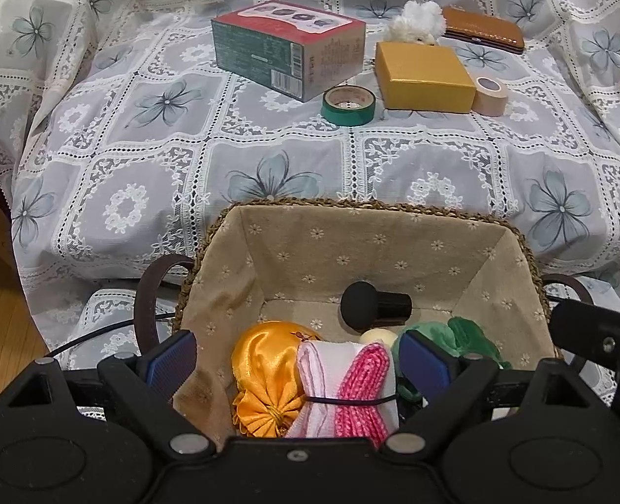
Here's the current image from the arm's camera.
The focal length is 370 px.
Using depth, how far is the spot at x=387, y=56 from the spot at x=48, y=33 (centimeters)? Format: JSON
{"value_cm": 42.0}
What distance separates the spot at x=480, y=378 from the spot at x=274, y=85 (centimeters)? Format: JSON
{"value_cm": 33.3}
From the camera, how far is the spot at x=480, y=378 (centimeters)? Format: JSON
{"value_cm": 8.4}
Which one is more in the foreground, the spot at x=387, y=56 or the spot at x=71, y=224? Format: JSON
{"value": "spot at x=71, y=224"}
Is the spot at x=98, y=49 in excess of 100 centimeters from the lens? Format: JSON
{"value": false}
If I drew a straight line from the spot at x=71, y=224 to the spot at x=98, y=49, how long would it be (centimeters)? Format: JSON
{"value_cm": 36.5}
